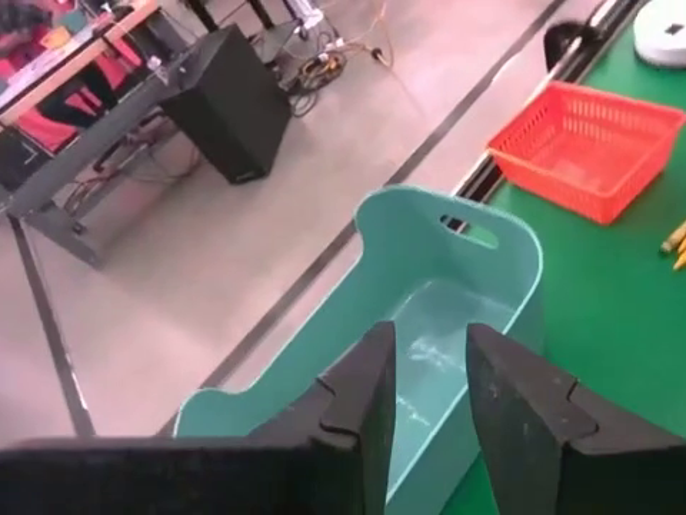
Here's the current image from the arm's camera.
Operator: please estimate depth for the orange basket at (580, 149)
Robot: Depth: 0.495 m.
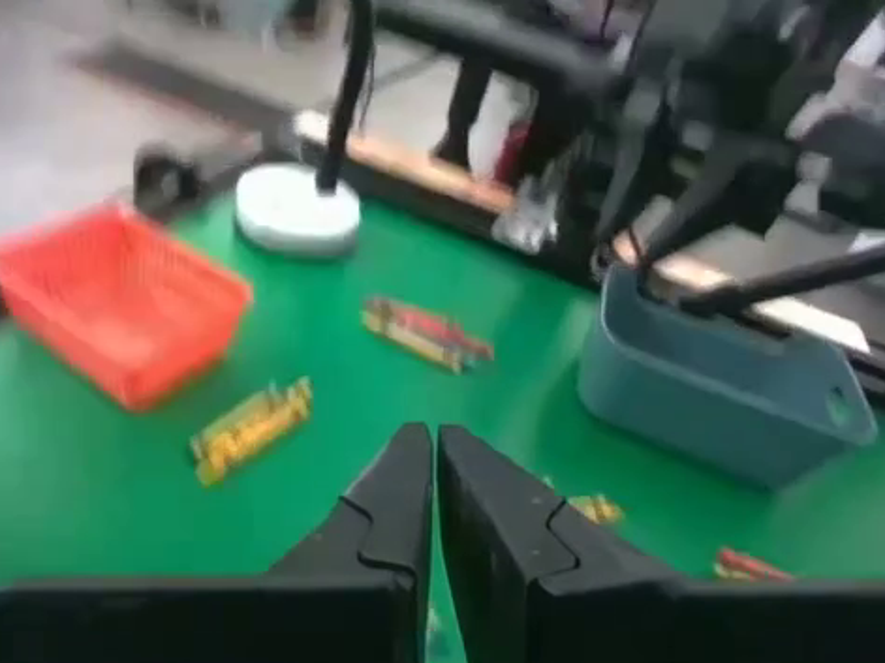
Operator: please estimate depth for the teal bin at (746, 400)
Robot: Depth: 0.425 m.
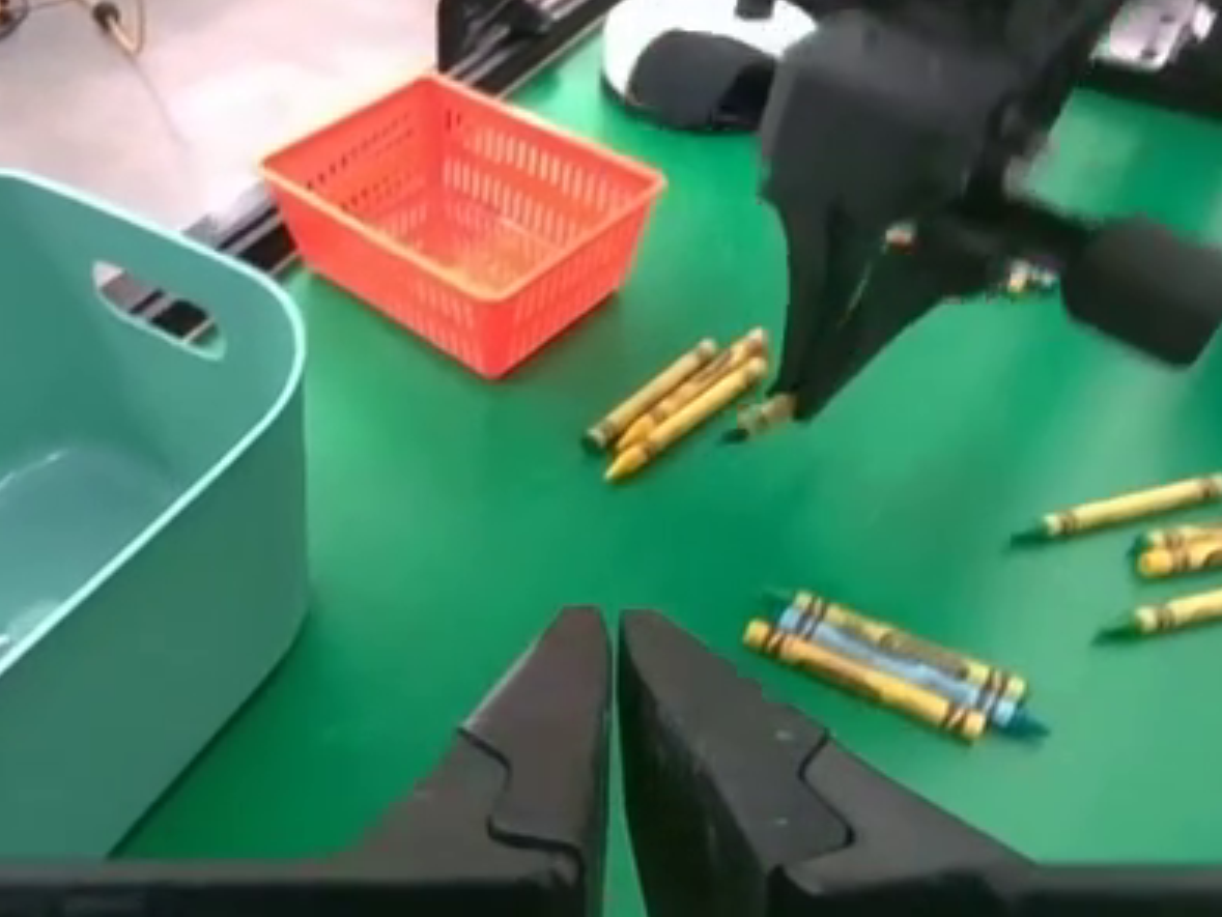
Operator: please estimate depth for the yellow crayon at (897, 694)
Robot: Depth: 0.324 m.
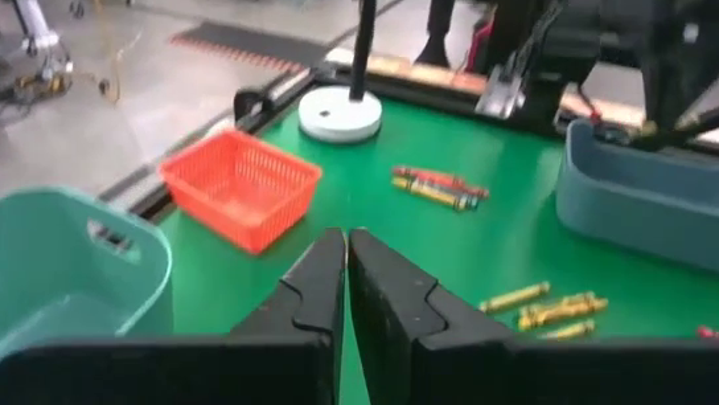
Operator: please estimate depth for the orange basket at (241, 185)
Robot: Depth: 0.535 m.
